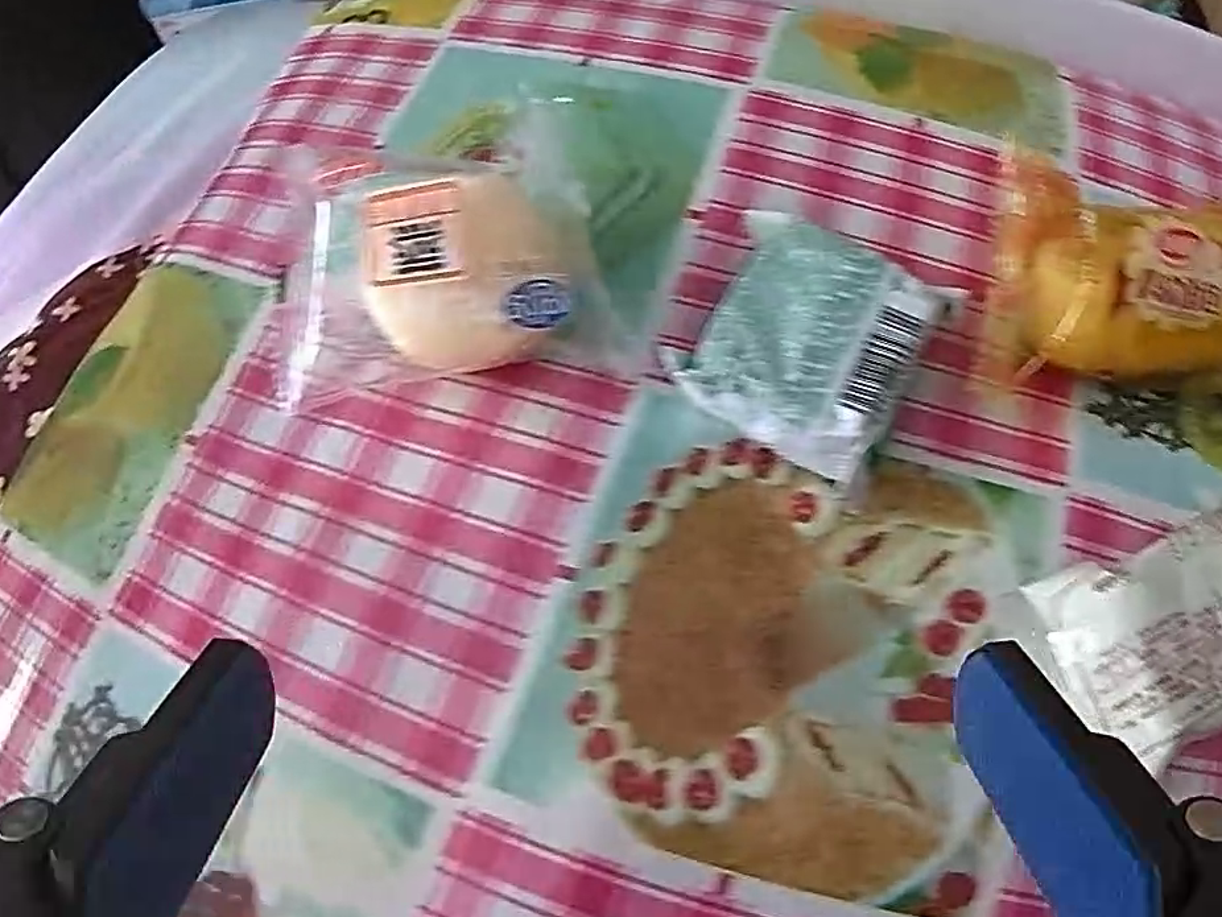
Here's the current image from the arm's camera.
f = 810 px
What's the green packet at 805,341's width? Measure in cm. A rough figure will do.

Close to 5 cm.

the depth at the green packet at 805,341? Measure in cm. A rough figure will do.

20 cm.

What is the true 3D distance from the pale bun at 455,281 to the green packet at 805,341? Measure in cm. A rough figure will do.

Looks like 9 cm.

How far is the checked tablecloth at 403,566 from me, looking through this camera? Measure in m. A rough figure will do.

Looks like 0.20 m.

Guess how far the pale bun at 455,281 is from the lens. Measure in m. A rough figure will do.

About 0.21 m.

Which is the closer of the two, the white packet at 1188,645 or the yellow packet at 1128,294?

Closer: the white packet

